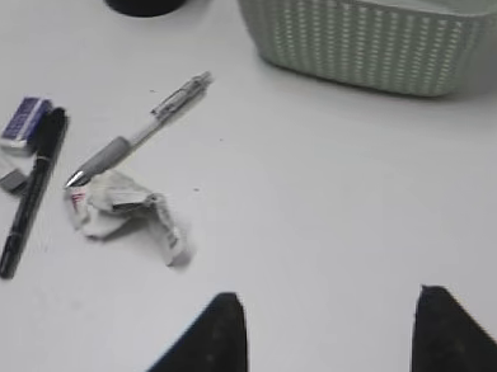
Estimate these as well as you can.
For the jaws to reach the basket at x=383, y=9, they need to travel 4 cm to the right, 2 cm up and 33 cm forward.
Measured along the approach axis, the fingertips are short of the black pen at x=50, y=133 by 33 cm.
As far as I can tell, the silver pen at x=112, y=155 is 43 cm from the camera.
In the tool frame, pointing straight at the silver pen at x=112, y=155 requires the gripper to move down.
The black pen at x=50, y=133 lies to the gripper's left.
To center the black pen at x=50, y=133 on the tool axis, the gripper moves 19 cm to the left and 6 cm down.
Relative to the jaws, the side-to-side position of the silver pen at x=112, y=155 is 15 cm to the left.
